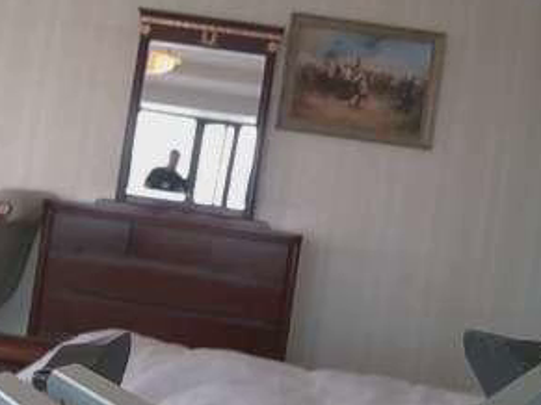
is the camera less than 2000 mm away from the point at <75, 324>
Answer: Nope
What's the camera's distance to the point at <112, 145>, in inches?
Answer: 142.8 in
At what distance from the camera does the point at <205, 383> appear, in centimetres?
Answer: 140.1 cm
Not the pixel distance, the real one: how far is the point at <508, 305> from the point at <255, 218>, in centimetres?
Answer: 132.7 cm
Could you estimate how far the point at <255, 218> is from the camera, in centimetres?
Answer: 364.7 cm
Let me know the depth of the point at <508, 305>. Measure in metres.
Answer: 3.671 m
